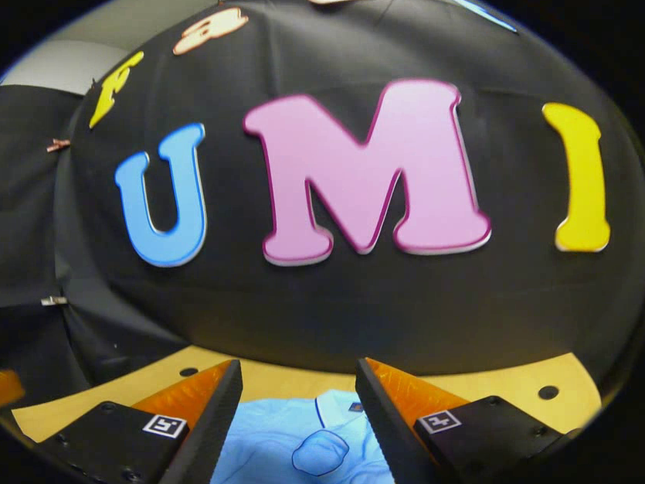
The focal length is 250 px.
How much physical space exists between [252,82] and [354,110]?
8.20 inches

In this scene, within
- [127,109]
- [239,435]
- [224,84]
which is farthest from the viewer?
[127,109]

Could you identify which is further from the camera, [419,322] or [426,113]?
[419,322]

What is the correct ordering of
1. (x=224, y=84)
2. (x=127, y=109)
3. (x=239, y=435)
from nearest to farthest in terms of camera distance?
(x=239, y=435) → (x=224, y=84) → (x=127, y=109)

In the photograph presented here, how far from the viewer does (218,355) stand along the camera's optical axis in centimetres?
59.0

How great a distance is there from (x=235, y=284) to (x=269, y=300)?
0.08 meters

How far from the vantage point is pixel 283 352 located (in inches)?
19.81

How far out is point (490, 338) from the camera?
0.35 meters

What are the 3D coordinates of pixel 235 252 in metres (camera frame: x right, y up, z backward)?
(-0.159, -0.021, -0.431)

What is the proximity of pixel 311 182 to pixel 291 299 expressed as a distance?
0.23 meters

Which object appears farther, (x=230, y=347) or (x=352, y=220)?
(x=230, y=347)

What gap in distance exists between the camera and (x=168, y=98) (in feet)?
1.30

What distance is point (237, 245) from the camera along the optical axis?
426 mm

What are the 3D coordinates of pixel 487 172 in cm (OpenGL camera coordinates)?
(24.9, 11.9, -29.5)

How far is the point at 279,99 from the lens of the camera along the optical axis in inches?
13.77

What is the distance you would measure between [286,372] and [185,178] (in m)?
0.55

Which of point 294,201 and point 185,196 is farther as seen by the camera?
point 185,196

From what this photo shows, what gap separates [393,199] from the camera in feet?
1.12

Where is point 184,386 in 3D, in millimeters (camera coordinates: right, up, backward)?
(-70, -85, -92)

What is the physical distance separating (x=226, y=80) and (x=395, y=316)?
1.953 ft

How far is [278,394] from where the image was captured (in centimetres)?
43.0

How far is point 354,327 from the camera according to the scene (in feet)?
1.38

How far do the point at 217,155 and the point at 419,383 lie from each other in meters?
0.46
